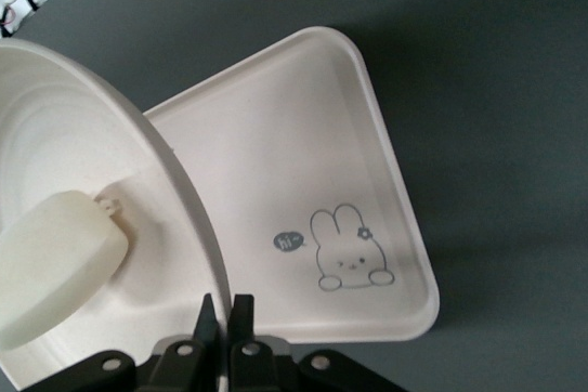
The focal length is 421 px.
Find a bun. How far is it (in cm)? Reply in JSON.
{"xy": [39, 268], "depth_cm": 18.1}
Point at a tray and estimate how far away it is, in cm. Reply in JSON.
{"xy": [267, 165], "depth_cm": 31.9}
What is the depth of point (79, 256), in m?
0.18
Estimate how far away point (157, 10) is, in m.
0.35
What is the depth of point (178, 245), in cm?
17.3
